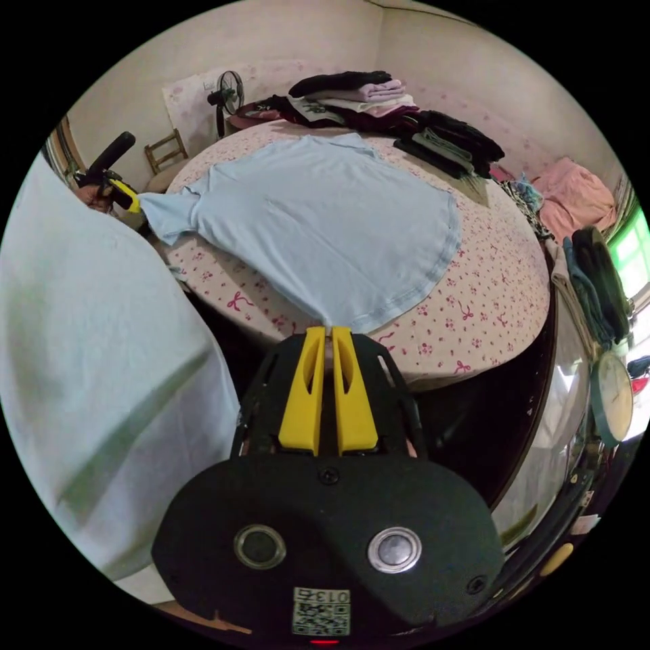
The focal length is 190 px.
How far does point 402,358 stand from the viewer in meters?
0.194

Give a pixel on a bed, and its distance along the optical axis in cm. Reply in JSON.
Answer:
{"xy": [488, 325], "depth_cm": 21.5}

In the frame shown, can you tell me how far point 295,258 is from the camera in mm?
226

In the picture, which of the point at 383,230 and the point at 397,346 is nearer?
the point at 397,346

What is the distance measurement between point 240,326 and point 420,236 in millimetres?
289

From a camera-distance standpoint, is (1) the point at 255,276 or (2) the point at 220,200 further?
(2) the point at 220,200

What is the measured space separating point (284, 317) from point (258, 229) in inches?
5.73

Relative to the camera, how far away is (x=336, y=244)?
0.771 feet

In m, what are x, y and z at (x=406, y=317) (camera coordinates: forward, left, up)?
(0.211, -0.094, 0.016)

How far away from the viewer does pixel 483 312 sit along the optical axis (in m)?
0.221

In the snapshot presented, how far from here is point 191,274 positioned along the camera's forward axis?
21.6cm

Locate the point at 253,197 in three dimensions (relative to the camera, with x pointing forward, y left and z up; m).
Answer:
(0.273, 0.128, 0.234)

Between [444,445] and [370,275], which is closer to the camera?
[370,275]

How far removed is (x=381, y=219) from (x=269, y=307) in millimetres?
217

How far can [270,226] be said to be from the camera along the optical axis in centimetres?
24.3

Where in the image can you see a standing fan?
(223, 91)

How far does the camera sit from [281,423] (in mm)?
64

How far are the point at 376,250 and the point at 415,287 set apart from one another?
0.070 m

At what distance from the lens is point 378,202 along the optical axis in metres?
0.277
